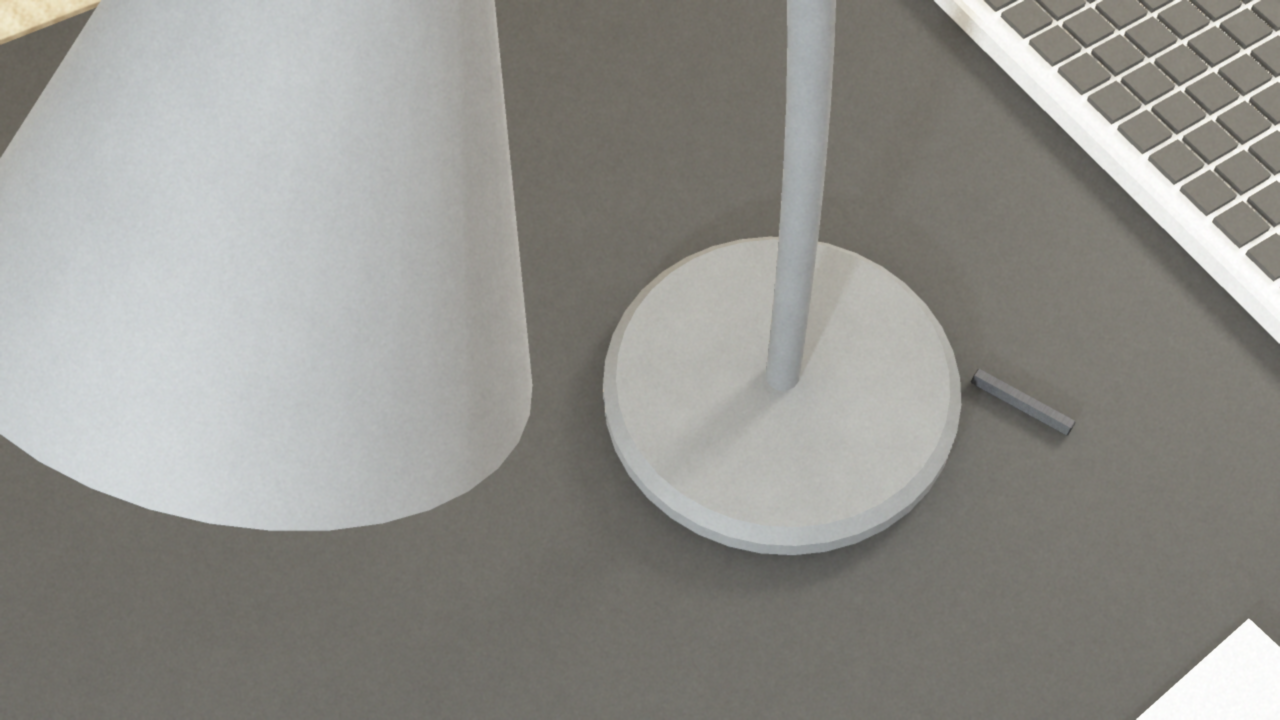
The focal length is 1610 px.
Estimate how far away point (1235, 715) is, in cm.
55.3
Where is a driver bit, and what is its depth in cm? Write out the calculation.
Location: (1023, 402)
Edges: (974, 375), (1071, 428)
Apparent span = sqrt((1071 - 974)^2 + (428 - 375)^2) = 111 px
Physical span: about 4.2 cm
Distance from the camera = focal length * physical span / apparent span = 1610 * 4.2 / 111 = 60.9 cm
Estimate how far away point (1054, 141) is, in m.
0.691
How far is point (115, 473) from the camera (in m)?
0.246
